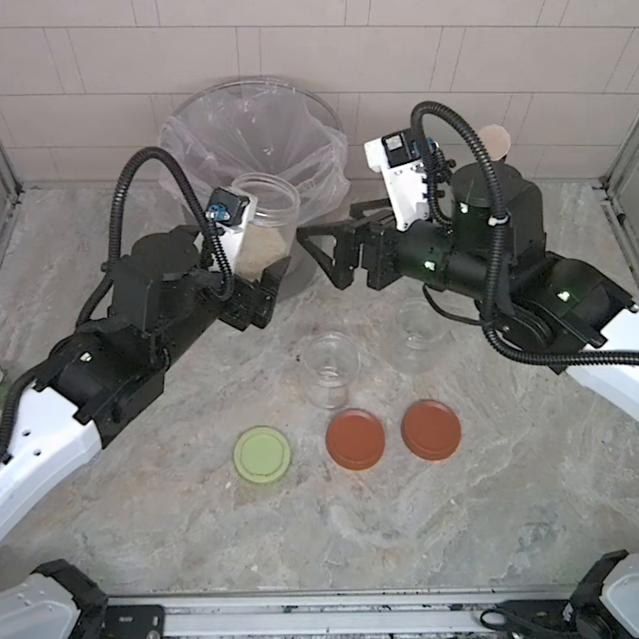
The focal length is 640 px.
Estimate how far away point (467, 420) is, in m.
0.92
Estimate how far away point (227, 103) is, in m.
0.99
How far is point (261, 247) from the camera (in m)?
0.73
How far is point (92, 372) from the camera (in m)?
0.51
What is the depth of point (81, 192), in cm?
121.4
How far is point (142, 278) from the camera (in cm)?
50.1
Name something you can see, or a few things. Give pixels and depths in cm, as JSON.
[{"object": "green jar lid", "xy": [260, 454], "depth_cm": 87.8}, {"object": "red lidded rice jar", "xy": [331, 364], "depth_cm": 97.8}]
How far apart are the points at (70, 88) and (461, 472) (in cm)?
87.5
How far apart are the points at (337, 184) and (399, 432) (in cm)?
36.7
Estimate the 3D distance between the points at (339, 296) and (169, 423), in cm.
34.1
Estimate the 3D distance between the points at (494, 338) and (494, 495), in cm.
44.7
